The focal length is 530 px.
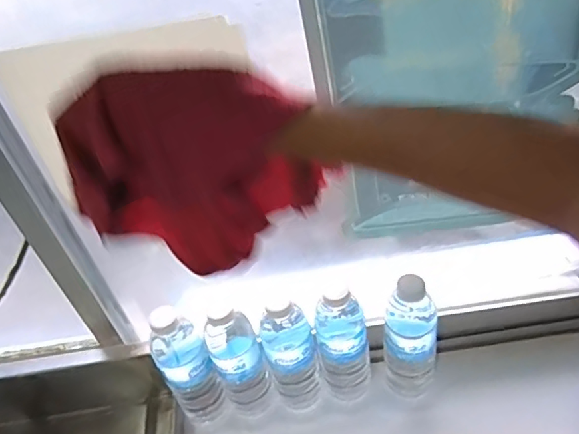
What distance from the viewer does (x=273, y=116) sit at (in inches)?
16.59

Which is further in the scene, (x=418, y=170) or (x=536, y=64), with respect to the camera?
(x=536, y=64)

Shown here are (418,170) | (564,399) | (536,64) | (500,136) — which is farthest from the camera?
(564,399)

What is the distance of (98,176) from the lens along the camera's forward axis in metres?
0.46

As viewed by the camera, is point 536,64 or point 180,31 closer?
point 180,31

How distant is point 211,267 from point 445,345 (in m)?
0.37

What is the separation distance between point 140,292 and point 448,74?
1.548 ft

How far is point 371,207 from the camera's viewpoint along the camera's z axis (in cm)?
56.0

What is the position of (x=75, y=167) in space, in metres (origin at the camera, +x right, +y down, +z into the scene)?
(-0.189, -0.044, 0.468)

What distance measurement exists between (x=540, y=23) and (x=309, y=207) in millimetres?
249

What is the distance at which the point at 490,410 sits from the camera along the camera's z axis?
645mm

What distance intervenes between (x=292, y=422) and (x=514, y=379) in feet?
0.92

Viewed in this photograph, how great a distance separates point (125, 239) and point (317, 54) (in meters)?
0.26

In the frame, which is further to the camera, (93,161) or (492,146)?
(93,161)

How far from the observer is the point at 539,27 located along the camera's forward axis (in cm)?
43.7

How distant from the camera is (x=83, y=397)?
2.169ft

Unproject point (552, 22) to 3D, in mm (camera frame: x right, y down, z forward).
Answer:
(215, -159, 435)

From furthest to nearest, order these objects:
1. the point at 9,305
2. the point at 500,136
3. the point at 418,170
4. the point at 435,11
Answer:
the point at 9,305 → the point at 435,11 → the point at 418,170 → the point at 500,136

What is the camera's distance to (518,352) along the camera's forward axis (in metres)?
0.68

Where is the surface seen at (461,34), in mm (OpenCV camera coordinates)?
(140, -148, 433)

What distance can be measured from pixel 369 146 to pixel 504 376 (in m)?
0.42

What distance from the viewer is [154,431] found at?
64.9 centimetres

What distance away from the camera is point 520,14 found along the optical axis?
428mm
